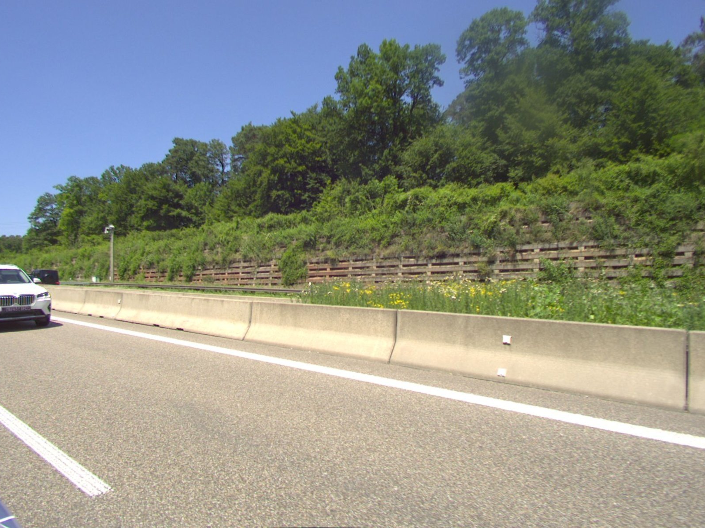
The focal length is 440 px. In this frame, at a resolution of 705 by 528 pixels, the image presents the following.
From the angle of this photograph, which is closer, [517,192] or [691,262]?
[691,262]

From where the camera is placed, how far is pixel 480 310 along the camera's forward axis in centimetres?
667

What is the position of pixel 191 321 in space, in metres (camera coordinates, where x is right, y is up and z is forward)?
(-3.87, -1.34, 10.24)

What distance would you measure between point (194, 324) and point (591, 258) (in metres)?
24.0

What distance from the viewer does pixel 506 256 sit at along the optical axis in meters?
28.9

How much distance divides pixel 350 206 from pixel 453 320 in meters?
32.4

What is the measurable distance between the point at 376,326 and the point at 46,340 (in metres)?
7.42

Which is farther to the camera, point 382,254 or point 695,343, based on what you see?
point 382,254

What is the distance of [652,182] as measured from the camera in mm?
25762

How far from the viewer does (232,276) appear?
4563 centimetres

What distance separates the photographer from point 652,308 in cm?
569

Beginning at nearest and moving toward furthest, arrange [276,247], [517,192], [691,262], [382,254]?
[691,262] → [517,192] → [382,254] → [276,247]

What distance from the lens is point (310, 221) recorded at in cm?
4231

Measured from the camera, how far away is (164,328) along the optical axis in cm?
1066

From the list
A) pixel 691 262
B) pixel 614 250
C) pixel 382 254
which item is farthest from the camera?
pixel 382 254

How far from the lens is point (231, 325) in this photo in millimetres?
9313

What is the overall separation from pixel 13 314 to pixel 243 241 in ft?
114

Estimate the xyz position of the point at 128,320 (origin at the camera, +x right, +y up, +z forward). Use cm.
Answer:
(-631, -153, 1192)

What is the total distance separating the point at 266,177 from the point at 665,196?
5133cm

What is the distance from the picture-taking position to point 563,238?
27.6 meters

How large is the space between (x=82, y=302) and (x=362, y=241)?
24.4 m

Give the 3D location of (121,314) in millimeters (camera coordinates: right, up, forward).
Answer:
(-6744, -1436, 12372)

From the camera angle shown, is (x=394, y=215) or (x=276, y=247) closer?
(x=394, y=215)
